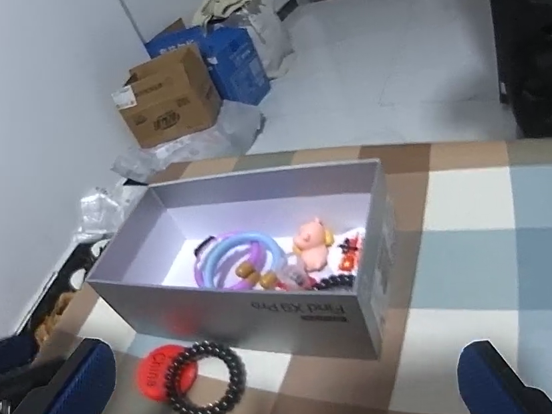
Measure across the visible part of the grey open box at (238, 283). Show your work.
Physical span ~ 11.7 cm
Edges: (235, 346), (245, 170)
Span in pixels = sqrt((245 - 235)**2 + (346 - 170)**2) = 176 px
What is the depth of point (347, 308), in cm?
18.5
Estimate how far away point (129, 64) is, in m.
1.276
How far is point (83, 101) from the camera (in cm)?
111.7
